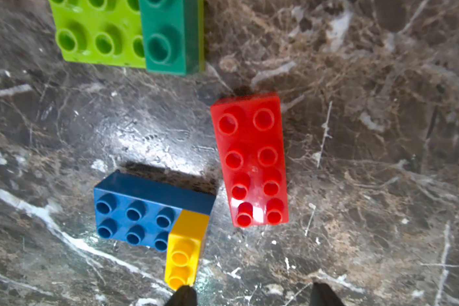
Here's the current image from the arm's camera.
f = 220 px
> Cutting a strip off one side of this photo to lose the lime brick @ (95, 5) but keep the long red studded plastic brick @ (246, 118), which side should I cut, right or left? Answer in JSON.
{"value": "left"}
> Wiping the photo from its right edge toward its left edge, which gets reached sooner, the lime brick @ (95, 5) or the long red studded plastic brick @ (246, 118)? Answer in JSON.
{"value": "the long red studded plastic brick"}
> Reading the camera's view from left to right, is the gripper reached before the blue brick @ (138, 206)? Answer in JSON.
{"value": "no"}
